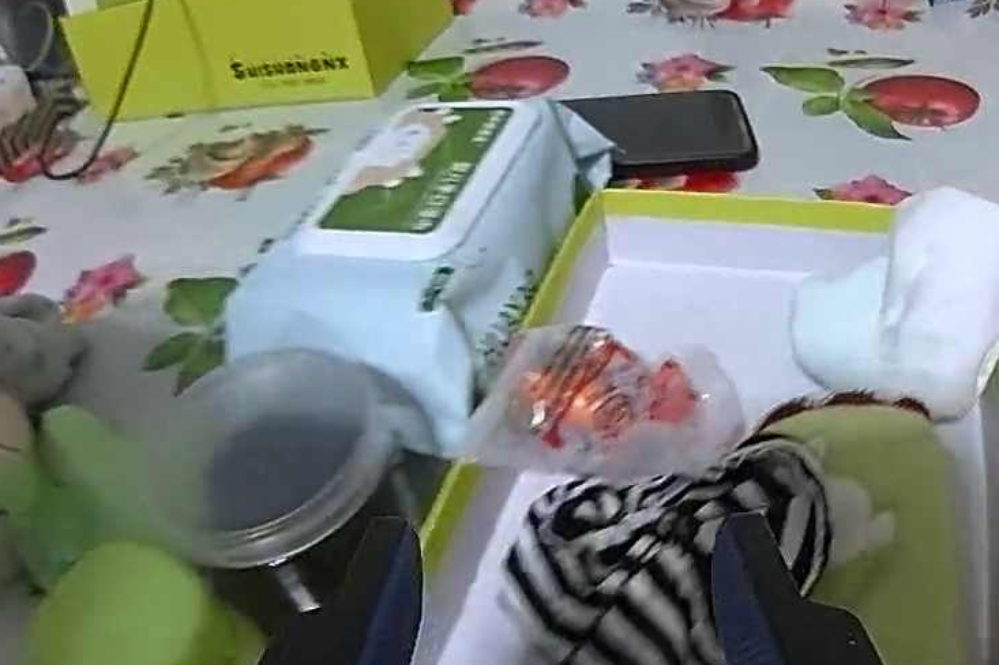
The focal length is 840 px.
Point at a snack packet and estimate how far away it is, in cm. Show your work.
Location: (604, 390)
Endpoints: (488, 394), (741, 412)
Apparent size = sqrt((741 - 488)**2 + (412 - 394)**2) = 254 px
Real size ~ 7.9 cm
Depth = focal length * real size / apparent size = 840 * 7.9 / 254 = 26.1 cm
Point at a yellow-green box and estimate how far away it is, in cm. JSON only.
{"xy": [250, 36], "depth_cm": 51.0}
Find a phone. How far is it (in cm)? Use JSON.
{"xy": [672, 131], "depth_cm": 40.9}
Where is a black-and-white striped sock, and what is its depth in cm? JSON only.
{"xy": [658, 581], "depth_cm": 18.6}
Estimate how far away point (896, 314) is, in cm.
23.5
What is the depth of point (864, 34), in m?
0.508
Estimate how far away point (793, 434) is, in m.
0.213
